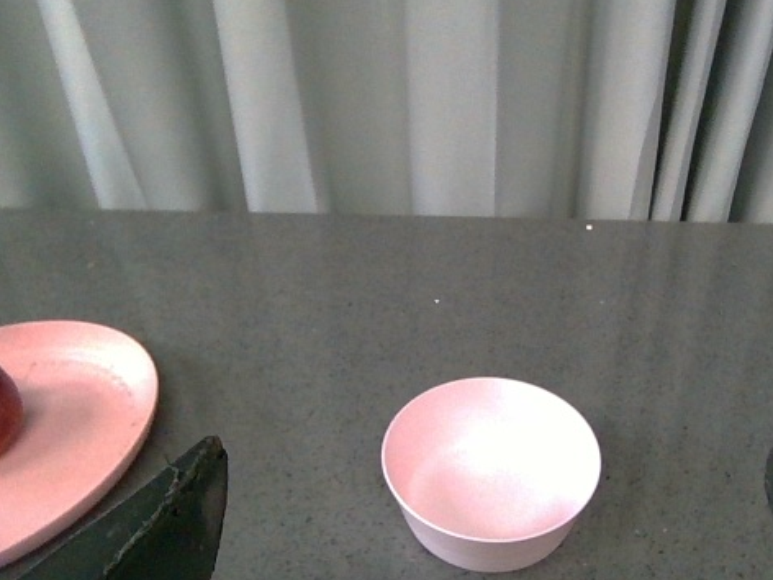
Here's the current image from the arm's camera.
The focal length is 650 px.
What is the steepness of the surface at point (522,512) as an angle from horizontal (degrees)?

5°

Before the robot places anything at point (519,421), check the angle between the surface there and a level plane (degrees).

66°

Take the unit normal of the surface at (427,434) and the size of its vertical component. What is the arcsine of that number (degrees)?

23°

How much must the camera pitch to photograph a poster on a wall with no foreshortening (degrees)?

31°

